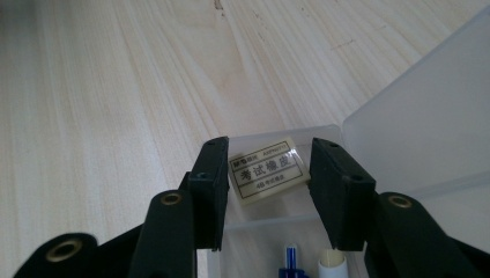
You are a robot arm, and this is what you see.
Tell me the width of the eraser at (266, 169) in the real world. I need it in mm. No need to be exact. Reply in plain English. Just about 16mm.
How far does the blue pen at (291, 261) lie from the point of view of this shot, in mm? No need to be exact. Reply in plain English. 115mm.
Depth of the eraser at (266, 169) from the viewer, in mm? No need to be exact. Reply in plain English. Roughly 89mm from the viewpoint.
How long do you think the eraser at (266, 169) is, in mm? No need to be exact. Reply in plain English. I make the eraser at (266, 169) about 26mm.
